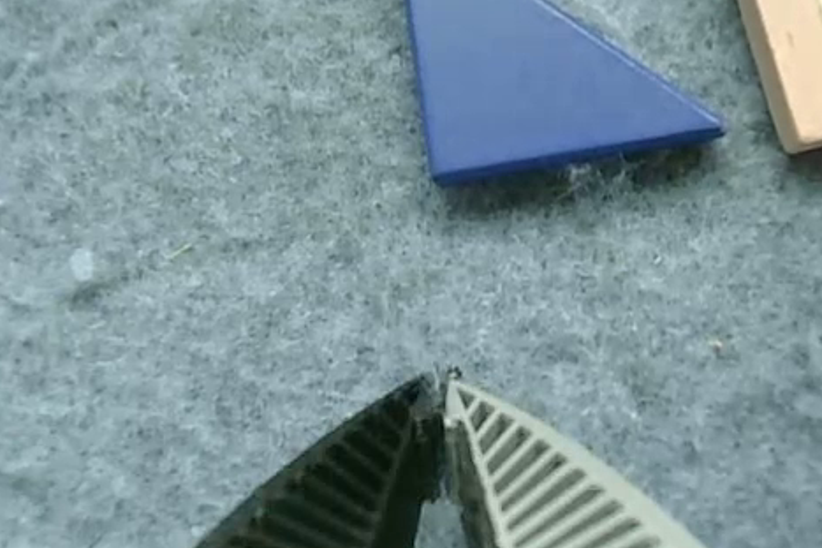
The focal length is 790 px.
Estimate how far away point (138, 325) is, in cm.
14.0
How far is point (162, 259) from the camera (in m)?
0.140
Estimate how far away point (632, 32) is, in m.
0.135
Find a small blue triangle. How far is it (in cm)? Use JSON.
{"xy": [525, 92], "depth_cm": 12.6}
